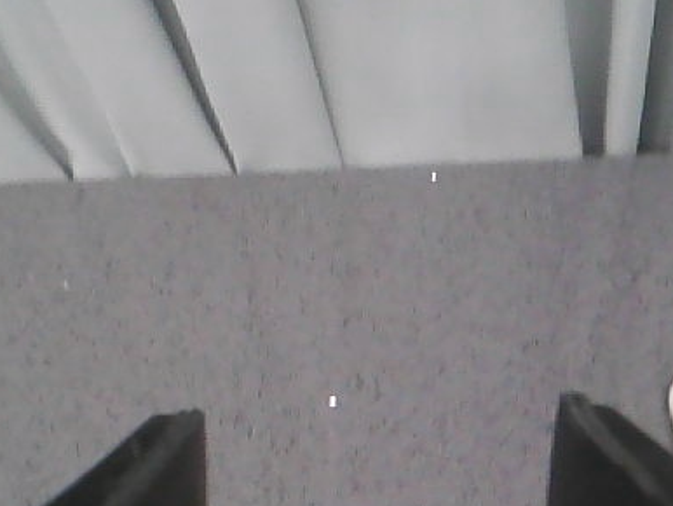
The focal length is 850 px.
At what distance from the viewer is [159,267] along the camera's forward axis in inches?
25.47

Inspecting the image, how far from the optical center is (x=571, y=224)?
0.622 m

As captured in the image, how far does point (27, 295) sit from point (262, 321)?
183 millimetres

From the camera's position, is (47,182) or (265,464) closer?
(265,464)

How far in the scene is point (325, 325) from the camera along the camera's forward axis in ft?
1.936

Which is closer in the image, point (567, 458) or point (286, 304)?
point (567, 458)

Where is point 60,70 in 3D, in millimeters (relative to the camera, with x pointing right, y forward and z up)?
(-204, 647, 135)

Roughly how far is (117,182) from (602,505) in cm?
66.1

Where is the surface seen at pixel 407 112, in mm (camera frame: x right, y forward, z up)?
(54, 656, 108)

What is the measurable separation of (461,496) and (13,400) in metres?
0.304

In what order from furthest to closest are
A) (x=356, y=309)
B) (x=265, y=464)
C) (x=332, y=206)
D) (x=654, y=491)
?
(x=332, y=206), (x=356, y=309), (x=265, y=464), (x=654, y=491)

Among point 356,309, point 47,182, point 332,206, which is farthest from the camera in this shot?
point 47,182

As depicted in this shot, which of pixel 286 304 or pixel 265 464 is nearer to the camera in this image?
pixel 265 464

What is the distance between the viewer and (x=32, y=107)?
0.686 metres

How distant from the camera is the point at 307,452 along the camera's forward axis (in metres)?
0.527

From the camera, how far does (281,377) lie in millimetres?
566

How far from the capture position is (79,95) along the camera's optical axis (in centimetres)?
66.4

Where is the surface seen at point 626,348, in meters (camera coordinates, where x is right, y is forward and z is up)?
(0.187, 0.545, -0.061)

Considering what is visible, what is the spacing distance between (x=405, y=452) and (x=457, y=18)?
0.966 ft

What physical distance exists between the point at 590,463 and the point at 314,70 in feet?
1.799

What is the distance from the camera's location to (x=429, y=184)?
0.670 m

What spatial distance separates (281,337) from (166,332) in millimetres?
83

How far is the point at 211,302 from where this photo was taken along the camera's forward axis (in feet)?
2.024
